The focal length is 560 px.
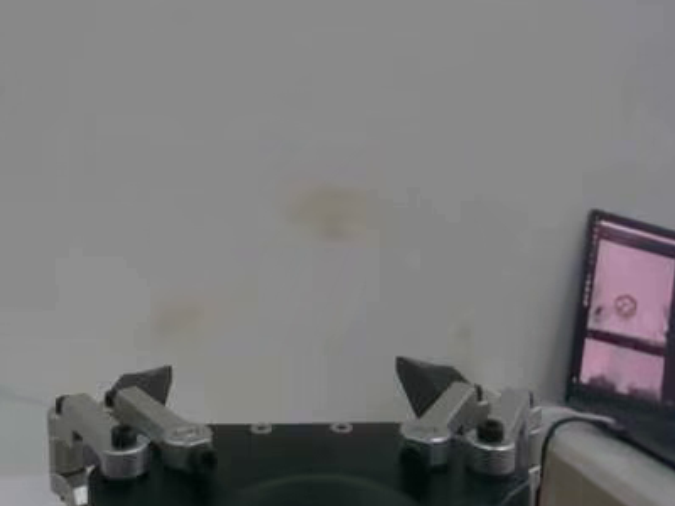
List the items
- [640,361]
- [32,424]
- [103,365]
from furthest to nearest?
[640,361]
[103,365]
[32,424]

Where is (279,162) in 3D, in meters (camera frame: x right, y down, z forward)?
(-0.075, -0.113, 0.694)

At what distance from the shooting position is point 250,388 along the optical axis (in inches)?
27.73

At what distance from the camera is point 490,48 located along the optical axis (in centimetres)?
74.2

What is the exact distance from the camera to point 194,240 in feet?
2.225

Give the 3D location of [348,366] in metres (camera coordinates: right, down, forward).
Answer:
(0.011, 0.147, 0.730)

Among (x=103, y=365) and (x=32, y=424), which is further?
(x=103, y=365)

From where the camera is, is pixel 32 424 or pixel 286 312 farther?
pixel 286 312

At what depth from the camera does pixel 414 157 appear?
0.730m

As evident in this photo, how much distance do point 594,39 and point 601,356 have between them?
1.351 feet

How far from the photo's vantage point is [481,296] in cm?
76.2

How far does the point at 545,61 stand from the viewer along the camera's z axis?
0.760m

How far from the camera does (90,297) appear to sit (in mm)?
656

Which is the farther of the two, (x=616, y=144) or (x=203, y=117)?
(x=616, y=144)

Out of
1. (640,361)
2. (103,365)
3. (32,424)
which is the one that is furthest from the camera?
(640,361)

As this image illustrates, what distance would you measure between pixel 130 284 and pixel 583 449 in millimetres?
514

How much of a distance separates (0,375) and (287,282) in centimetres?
37.5

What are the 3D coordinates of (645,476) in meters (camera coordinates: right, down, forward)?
(0.257, 0.189, 0.508)

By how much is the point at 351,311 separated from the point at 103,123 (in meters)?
0.390

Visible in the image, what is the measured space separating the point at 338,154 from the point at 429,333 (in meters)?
0.261

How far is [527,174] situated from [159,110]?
1.580 ft

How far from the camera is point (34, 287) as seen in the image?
2.107 ft

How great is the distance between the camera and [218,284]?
0.688m
